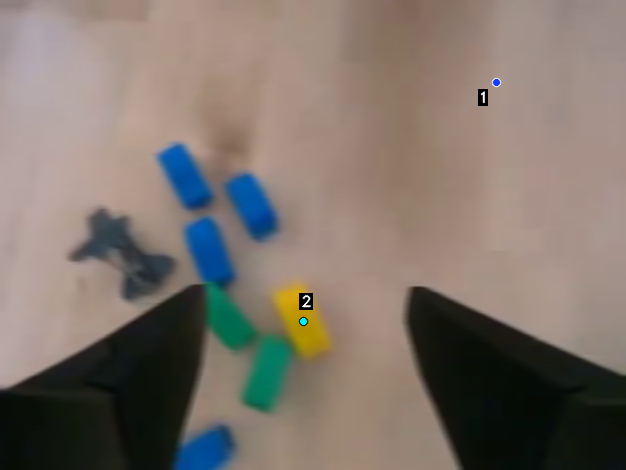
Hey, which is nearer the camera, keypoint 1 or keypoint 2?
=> Keypoint 2
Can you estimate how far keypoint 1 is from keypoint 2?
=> 193 millimetres
